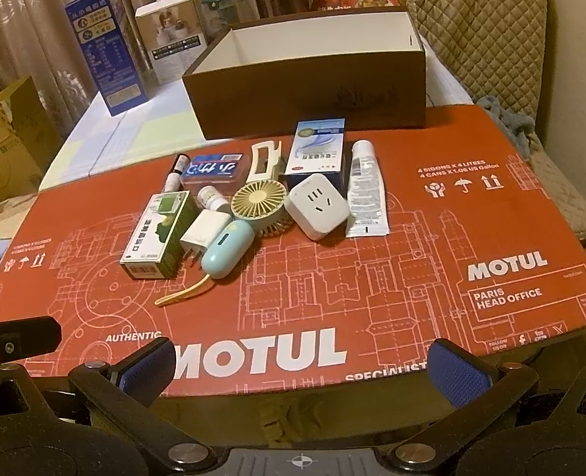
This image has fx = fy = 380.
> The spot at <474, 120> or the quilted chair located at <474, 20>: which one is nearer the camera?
the spot at <474, 120>
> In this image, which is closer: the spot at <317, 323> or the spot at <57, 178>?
the spot at <317, 323>
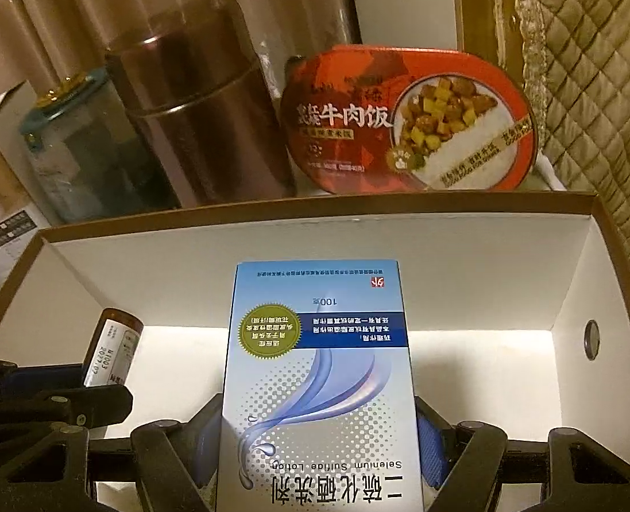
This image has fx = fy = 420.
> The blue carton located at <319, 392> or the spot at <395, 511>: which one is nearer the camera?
the spot at <395, 511>
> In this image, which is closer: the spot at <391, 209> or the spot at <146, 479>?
the spot at <146, 479>
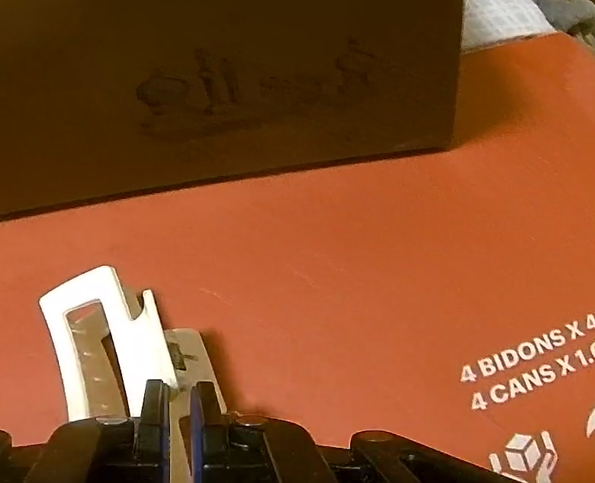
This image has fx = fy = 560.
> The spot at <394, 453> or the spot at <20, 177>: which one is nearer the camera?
the spot at <394, 453>
